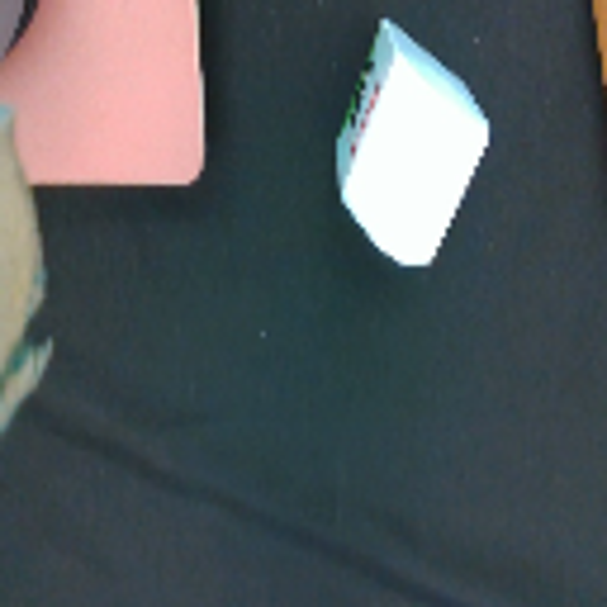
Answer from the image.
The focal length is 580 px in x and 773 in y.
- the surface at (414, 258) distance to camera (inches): 9.8
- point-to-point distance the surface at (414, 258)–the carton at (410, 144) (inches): 1.4
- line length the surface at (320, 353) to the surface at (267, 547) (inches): 4.3
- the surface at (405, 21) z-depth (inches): 10.9
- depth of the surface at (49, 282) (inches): 12.3
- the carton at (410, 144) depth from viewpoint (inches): 9.3
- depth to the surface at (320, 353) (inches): 13.0
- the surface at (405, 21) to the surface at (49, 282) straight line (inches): 8.2
